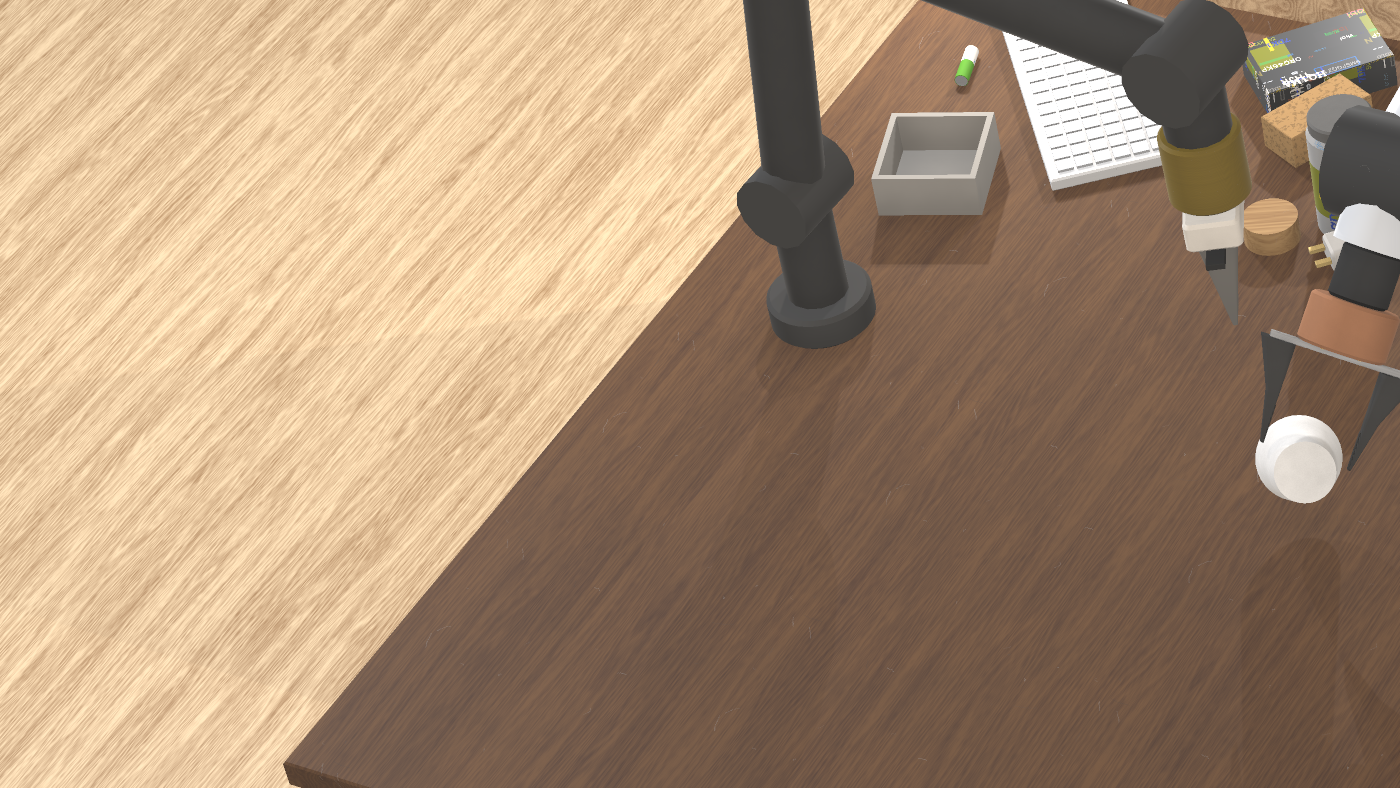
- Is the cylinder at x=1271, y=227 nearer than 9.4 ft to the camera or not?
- no
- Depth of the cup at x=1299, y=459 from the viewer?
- The camera is 14.4 ft from the cup at x=1299, y=459.
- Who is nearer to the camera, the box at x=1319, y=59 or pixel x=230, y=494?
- The box at x=1319, y=59 is closer to the camera.
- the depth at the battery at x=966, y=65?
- It's about 16.6 ft away.
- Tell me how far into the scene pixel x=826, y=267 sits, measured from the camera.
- I'd estimate 15.6 ft.
